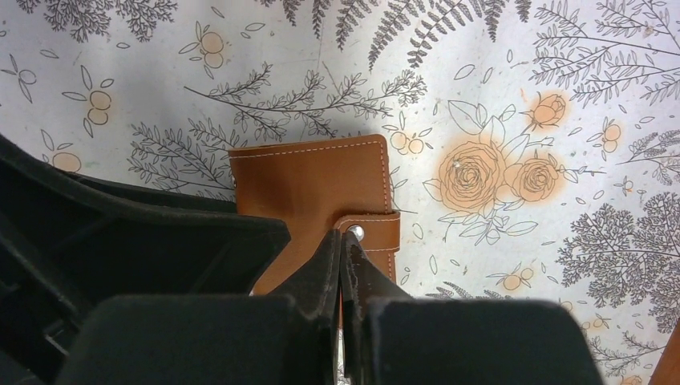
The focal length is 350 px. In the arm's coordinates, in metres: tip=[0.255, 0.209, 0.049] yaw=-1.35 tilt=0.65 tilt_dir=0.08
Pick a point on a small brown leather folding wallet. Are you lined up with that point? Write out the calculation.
Small brown leather folding wallet: pixel (313, 184)
Where the gripper would land, going straight down: (336, 219)
Gap right in the picture ≈ -0.011 m
Gap up in the picture ≈ 0.019 m
Picture right, in the arm's axes = (cos(yaw), sin(yaw)) = (cos(-1.35), sin(-1.35)) = (0.219, -0.976)
Picture up, in the arm's axes = (-sin(yaw), cos(yaw)) = (0.976, 0.219)
Move = gap right · picture right + gap up · picture up = -0.011 · (0.219, -0.976) + 0.019 · (0.976, 0.219) = (0.016, 0.015) m
Target = tip + move = (0.255, 0.209) + (0.016, 0.015) = (0.271, 0.224) m
Length of the move = √(0.016² + 0.015²) = 0.022 m
Lined up (within 0.02 m)? 0.022 ≥ 0.02, so no
